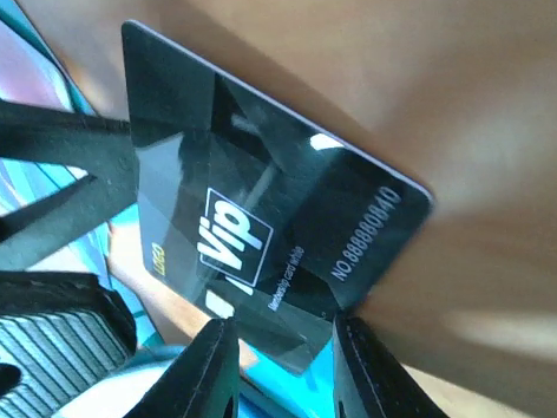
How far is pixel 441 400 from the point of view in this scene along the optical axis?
3.58 inches

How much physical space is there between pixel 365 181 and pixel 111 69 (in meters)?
0.064

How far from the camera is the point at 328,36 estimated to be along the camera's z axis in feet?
0.180

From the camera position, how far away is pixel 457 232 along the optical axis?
2.39 inches

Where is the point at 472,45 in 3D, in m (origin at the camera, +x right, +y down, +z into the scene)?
(0.019, -0.016, 0.044)

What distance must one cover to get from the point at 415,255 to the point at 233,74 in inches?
1.53

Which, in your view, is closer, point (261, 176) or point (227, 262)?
point (261, 176)

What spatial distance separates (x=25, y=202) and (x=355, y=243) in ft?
0.811

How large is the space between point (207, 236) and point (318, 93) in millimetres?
53

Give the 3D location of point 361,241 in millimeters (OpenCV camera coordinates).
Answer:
(13, 5, 73)

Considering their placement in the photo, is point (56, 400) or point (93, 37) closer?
point (56, 400)

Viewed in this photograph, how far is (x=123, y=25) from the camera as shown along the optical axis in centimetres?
7.8

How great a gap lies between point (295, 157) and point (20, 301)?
43mm

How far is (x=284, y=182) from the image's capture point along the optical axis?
7.5 cm

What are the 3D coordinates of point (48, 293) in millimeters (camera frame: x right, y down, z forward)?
(-31, 11, 64)

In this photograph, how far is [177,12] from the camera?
71 mm

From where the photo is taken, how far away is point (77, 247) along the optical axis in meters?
0.235

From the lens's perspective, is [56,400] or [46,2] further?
[46,2]

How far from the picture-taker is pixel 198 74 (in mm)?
73

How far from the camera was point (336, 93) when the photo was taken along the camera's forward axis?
0.060m

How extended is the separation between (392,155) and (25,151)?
3.23 inches
